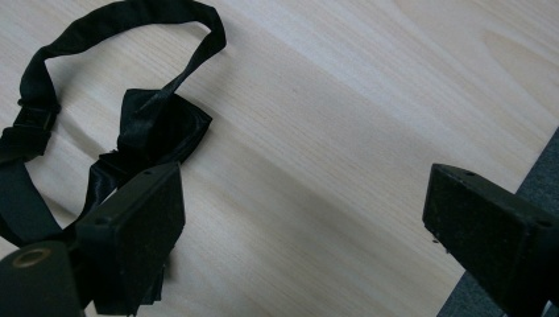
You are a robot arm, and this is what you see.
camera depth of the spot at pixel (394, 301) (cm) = 14
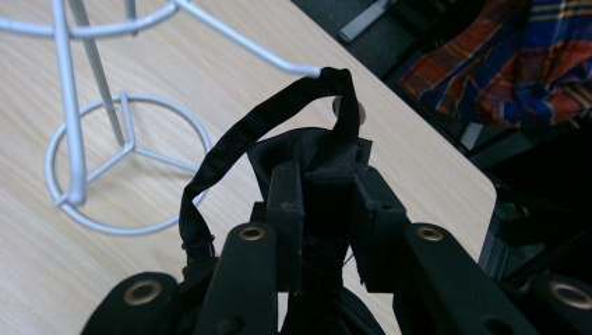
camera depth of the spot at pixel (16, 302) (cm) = 22
